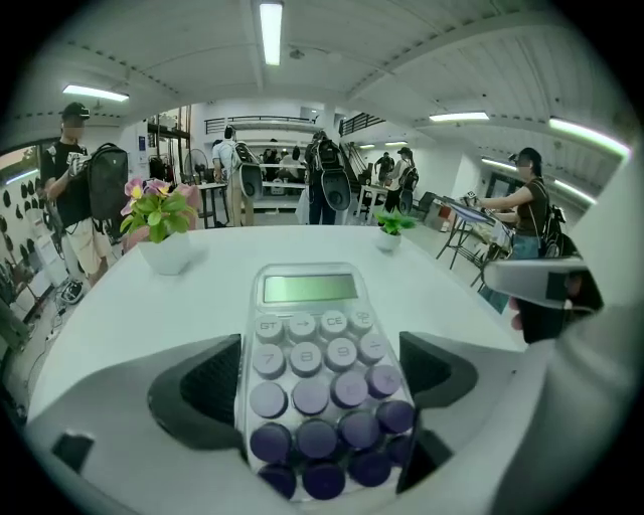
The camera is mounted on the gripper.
The estimated depth of the spot at (214,320) from the camera is 0.15 metres.
The segment joining the spot at (418,235) and the spot at (421,183) has a length of 2.54 metres.
The spot at (421,183) has a depth from the camera of 4.16 metres.
